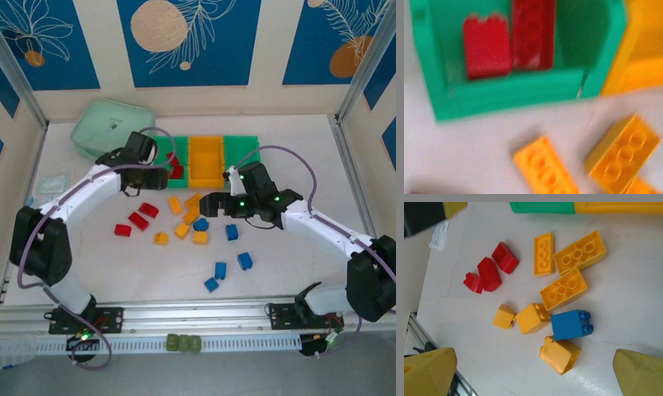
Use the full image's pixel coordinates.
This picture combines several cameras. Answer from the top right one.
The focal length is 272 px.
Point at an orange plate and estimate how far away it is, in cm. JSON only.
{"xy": [546, 178], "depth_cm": 21.5}
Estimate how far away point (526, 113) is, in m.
0.225
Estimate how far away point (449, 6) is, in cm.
21.7
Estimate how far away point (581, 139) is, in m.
0.230
